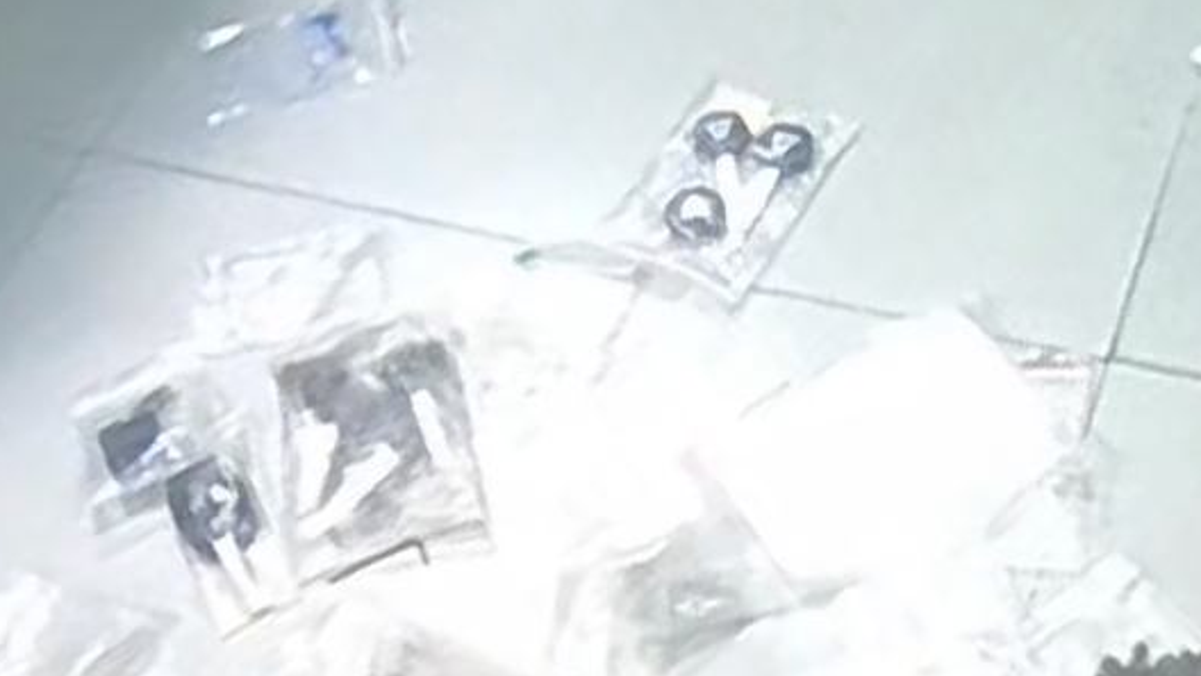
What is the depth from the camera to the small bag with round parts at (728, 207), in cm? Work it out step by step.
Opposite edges: (835, 113), (711, 293)
Physical span across the line of sight ≈ 11.6 cm
Span in the image = sqrt((835 - 711)^2 + (293 - 113)^2) = 219 px
Focal length ≈ 1730 px
Distance = focal length * physical span / span in the image = 1730 * 11.6 / 219 = 91.6 cm
